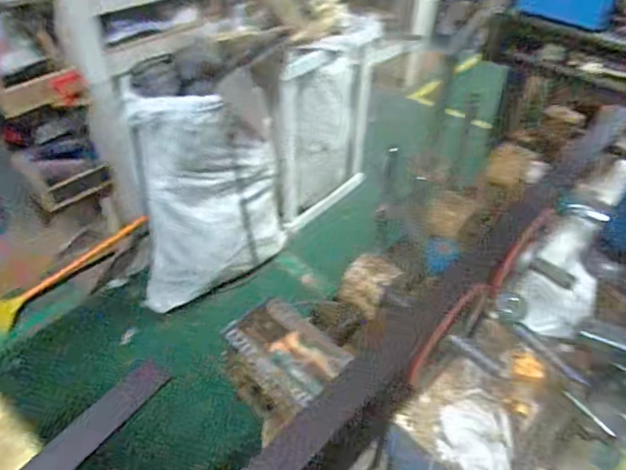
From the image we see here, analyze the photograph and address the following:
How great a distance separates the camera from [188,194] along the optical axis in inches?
67.46

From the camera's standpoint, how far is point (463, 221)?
1030 millimetres

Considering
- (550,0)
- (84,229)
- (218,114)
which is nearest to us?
(550,0)

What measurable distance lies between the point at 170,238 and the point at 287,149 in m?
0.564

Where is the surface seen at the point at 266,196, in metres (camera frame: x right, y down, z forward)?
(-0.181, -0.150, 1.932)

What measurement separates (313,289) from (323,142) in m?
0.650

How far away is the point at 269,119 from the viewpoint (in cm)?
176.9

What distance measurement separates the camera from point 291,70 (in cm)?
175.6

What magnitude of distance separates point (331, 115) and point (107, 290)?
116.8 centimetres

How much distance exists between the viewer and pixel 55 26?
1.643 metres

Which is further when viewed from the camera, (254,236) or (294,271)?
(294,271)

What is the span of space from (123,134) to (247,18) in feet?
2.377

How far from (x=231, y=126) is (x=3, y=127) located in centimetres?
88.7

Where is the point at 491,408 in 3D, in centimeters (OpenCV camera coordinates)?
(31.2, 30.3, 86.7)

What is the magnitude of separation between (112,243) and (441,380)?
1.449 meters

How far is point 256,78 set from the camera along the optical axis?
159.6 centimetres

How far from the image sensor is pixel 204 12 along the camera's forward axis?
2098 mm

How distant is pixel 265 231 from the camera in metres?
2.019

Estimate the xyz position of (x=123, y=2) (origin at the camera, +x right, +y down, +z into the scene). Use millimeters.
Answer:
(-662, -813, 1733)

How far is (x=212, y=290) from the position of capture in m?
1.968

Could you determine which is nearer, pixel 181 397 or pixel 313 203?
pixel 181 397

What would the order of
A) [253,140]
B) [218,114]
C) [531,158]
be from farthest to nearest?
[253,140] > [218,114] > [531,158]
